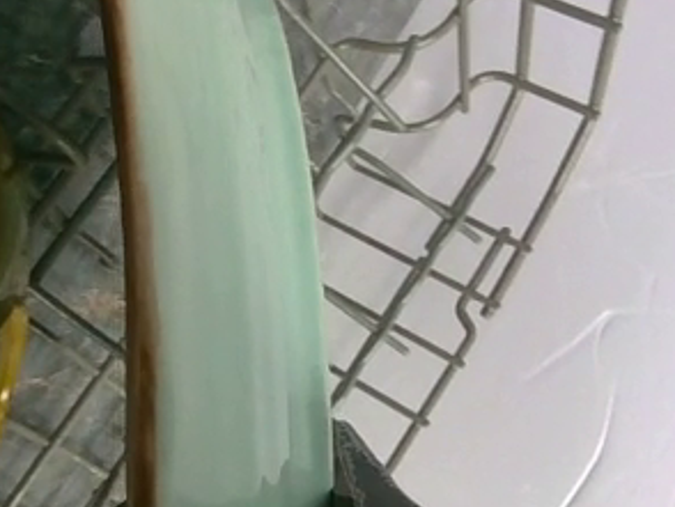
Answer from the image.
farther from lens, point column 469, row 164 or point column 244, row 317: point column 469, row 164
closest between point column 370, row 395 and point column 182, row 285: point column 182, row 285
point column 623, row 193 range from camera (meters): 0.44
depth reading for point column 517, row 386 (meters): 0.43
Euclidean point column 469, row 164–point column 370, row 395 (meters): 0.12
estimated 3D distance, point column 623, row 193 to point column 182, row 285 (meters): 0.39
